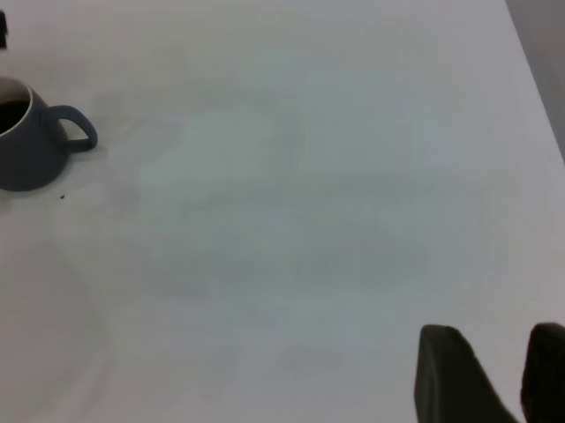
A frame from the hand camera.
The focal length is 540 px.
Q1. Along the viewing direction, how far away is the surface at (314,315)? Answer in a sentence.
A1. The distance from the camera to the surface at (314,315) is 49.4 cm.

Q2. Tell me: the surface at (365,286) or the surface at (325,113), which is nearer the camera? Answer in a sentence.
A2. For the surface at (365,286) versus the surface at (325,113), closer to the camera is the surface at (365,286).

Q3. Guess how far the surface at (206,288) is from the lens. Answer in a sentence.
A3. The camera depth at the surface at (206,288) is 51.1 cm.

